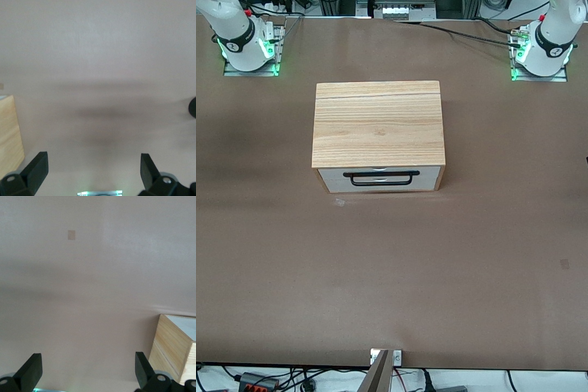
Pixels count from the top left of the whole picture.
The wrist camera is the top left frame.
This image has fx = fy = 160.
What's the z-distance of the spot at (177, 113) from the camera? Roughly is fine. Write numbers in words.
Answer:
fifty-nine centimetres
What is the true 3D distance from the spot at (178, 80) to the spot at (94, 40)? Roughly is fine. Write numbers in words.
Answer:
thirty-three centimetres
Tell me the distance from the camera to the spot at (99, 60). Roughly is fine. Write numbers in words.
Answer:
fifty-four centimetres
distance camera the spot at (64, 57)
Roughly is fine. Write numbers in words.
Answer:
fifty-four centimetres
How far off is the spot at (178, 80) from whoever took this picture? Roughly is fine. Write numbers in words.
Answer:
fifty-five centimetres
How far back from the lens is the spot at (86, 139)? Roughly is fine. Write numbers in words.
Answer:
sixty-two centimetres
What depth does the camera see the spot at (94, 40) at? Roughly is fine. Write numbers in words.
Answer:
fifty-two centimetres
